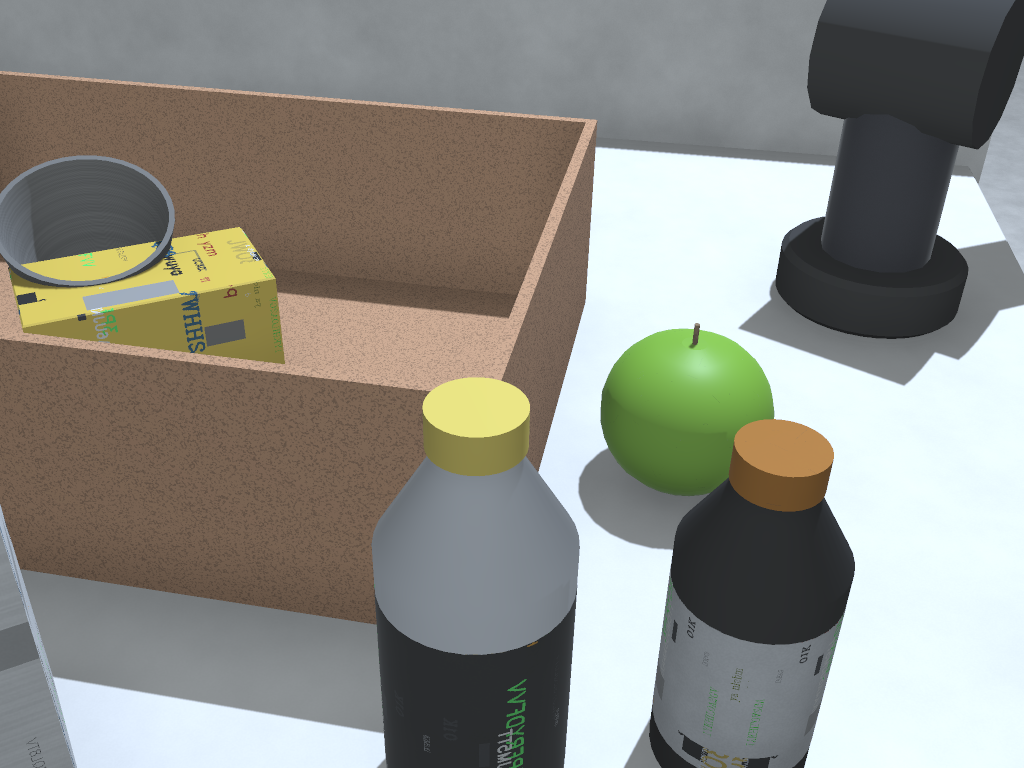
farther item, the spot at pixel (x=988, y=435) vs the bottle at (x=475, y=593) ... the spot at pixel (x=988, y=435)
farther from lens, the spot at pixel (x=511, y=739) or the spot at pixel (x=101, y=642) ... the spot at pixel (x=101, y=642)
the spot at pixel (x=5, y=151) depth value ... 27.6 in
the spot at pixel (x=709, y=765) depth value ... 14.5 in
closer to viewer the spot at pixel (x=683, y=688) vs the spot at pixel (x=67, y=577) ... the spot at pixel (x=683, y=688)
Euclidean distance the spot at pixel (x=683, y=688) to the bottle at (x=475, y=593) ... 4.0 in
